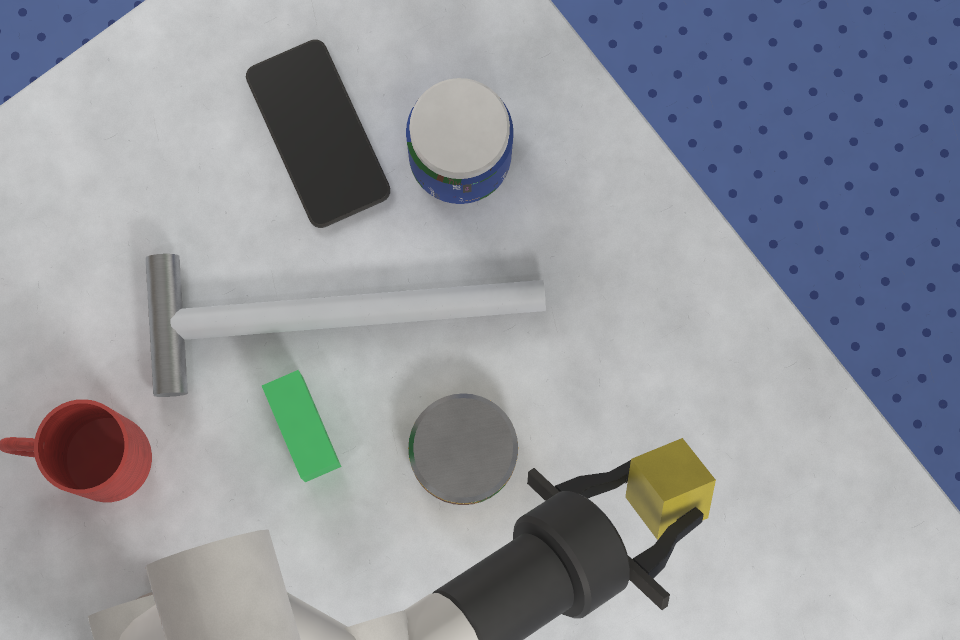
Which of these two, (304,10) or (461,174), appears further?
(304,10)

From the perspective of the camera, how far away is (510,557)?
127.0cm

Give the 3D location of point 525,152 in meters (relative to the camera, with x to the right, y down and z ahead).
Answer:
(0.037, -0.135, 1.630)

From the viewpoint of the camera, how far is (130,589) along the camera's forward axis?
62.07 inches

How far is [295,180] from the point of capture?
1.617 meters

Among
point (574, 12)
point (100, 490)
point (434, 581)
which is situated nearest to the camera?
point (100, 490)

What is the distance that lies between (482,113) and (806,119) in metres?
1.019

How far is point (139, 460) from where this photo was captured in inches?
60.40

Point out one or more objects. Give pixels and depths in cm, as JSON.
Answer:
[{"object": "jar", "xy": [459, 141], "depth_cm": 153.2}, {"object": "hammer", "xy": [304, 314], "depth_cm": 158.3}]

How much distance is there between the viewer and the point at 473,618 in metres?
1.239

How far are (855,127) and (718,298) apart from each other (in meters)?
0.923

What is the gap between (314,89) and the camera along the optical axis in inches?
64.09

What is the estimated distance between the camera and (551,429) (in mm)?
1597

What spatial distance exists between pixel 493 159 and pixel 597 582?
15.35 inches

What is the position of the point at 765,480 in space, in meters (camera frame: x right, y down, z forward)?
(0.225, 0.126, 1.592)

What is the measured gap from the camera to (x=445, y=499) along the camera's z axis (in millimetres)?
1557

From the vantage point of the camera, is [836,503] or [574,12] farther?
[574,12]

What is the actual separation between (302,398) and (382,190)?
0.185m
